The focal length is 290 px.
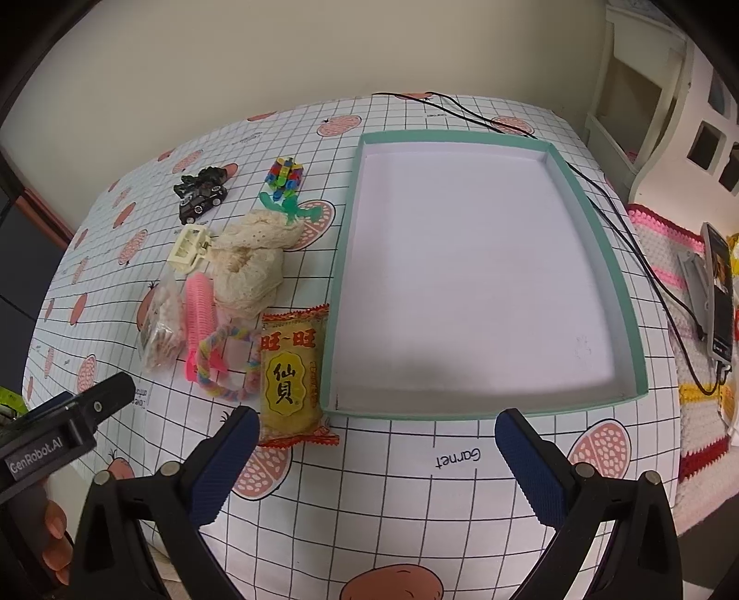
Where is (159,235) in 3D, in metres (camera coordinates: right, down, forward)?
(-0.317, -0.133, 0.316)

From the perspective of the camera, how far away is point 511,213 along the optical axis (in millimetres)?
236

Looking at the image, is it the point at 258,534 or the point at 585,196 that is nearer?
the point at 258,534

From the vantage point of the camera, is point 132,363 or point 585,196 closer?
point 585,196

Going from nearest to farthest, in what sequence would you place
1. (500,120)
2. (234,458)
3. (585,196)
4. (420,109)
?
1. (234,458)
2. (585,196)
3. (500,120)
4. (420,109)

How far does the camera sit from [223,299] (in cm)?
21.6

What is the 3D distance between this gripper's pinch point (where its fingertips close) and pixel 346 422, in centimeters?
6.7

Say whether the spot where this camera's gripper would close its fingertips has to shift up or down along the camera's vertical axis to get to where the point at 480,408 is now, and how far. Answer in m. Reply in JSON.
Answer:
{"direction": "down", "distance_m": 0.019}

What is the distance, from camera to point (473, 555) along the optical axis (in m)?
0.135

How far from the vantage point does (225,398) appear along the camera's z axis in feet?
0.635

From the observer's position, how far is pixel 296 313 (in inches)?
8.28

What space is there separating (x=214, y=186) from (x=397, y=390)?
0.346 m

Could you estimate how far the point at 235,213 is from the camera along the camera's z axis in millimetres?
295

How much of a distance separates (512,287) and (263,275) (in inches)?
7.80

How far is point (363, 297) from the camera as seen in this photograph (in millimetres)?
220

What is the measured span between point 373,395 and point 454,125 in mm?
371

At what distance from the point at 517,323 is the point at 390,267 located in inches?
4.33

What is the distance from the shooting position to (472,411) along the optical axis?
0.573ft

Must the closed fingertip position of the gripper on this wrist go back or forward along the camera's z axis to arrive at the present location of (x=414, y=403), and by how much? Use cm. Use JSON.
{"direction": "forward", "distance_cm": 5.4}

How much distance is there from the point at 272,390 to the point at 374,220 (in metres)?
0.173

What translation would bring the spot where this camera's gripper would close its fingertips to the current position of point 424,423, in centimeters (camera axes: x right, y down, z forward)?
(3.2, 2.9, 4.9)

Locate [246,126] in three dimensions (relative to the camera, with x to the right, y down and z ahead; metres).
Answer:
(-0.245, -0.382, 0.408)

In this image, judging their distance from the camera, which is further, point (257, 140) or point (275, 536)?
point (257, 140)

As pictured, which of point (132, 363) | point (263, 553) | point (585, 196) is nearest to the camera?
point (263, 553)

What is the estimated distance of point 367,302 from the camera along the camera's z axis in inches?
8.58

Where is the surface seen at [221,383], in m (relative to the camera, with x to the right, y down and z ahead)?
(-0.128, 0.049, 0.210)

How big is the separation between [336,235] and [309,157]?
16.1 cm
